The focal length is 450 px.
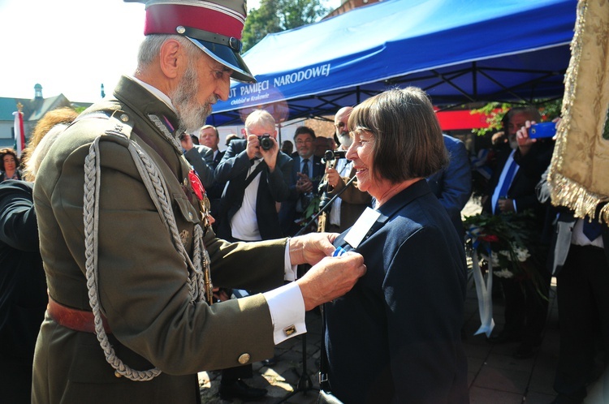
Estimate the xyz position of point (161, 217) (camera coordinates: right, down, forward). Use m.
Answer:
(-0.42, 0.04, 1.34)

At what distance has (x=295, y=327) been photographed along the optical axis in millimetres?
1401

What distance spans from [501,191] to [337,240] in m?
3.19

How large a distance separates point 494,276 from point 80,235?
16.9ft

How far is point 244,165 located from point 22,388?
8.61 ft

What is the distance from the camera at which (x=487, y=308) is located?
415cm

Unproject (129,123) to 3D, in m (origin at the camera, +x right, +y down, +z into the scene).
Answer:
(-0.58, -0.26, 1.51)

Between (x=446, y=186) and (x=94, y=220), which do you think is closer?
(x=94, y=220)

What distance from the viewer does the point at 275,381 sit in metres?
3.83

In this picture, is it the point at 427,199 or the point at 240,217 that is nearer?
the point at 427,199

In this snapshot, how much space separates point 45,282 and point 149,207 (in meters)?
1.66

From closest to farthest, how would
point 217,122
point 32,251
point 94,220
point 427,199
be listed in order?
1. point 94,220
2. point 427,199
3. point 32,251
4. point 217,122

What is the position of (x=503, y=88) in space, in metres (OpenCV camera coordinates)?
(2.74, -1.56, 6.22)

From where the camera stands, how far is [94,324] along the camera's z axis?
138 cm

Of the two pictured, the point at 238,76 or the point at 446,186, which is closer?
the point at 238,76

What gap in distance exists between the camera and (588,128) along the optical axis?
60.1 inches

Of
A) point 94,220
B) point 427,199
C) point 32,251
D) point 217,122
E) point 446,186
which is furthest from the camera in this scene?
point 217,122

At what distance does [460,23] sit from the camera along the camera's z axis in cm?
374

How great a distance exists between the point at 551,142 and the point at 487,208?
0.98 metres

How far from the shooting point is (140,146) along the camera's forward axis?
142 cm

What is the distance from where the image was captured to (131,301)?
1.22 m

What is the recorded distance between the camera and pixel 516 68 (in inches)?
233

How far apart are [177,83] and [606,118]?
4.85 ft
